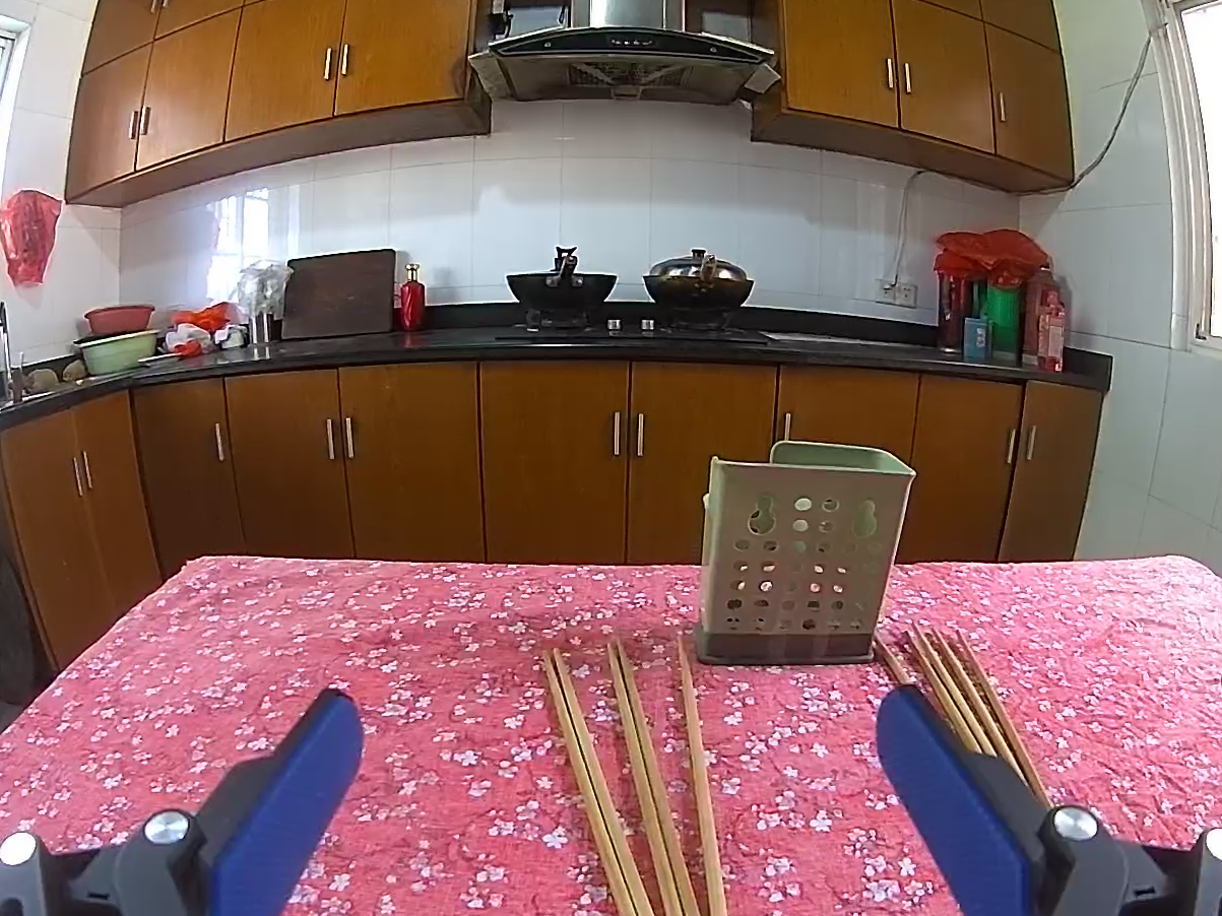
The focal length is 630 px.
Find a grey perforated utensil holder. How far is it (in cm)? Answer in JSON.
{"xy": [804, 531], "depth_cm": 38.1}
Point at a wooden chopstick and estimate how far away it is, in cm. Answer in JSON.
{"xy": [690, 701], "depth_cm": 36.4}
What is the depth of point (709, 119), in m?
1.779
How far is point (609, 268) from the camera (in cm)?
194.1
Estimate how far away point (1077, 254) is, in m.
1.586
